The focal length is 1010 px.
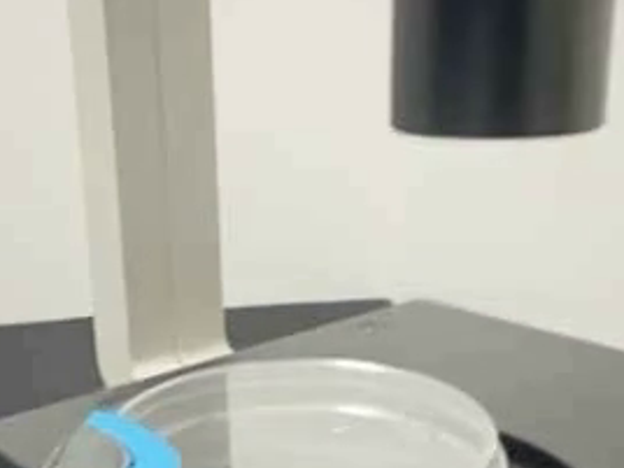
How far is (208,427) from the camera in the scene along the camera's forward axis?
0.249 m

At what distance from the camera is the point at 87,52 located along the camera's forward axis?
0.331 metres

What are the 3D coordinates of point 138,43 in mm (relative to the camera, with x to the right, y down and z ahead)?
(-55, -60, 330)

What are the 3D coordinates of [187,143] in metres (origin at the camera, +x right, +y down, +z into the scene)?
(-0.042, -0.030, 0.346)

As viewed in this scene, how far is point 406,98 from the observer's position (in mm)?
228

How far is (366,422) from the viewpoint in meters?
0.246

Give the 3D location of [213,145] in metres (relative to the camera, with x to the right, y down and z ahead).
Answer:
(-0.034, -0.030, 0.352)

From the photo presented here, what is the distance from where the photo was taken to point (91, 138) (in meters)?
0.338

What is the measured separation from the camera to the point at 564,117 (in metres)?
0.218

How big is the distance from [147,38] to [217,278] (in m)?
0.085

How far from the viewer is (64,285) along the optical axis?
42.95 inches

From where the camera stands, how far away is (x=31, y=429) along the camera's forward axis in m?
0.273

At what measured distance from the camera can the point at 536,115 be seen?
8.53 inches
